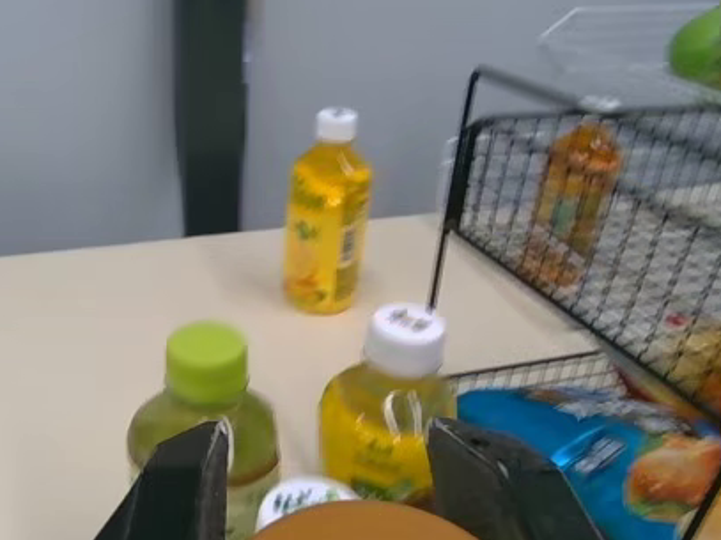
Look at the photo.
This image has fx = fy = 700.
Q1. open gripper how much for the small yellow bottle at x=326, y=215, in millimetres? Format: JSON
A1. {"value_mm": 62}

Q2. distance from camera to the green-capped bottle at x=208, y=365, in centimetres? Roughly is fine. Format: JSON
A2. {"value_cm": 24}

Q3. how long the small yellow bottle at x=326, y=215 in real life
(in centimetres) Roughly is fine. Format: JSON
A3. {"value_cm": 16}

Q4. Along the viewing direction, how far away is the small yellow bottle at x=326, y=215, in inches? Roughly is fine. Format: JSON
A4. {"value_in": 21}

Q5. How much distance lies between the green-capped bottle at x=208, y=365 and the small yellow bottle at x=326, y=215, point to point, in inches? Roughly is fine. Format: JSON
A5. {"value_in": 12}

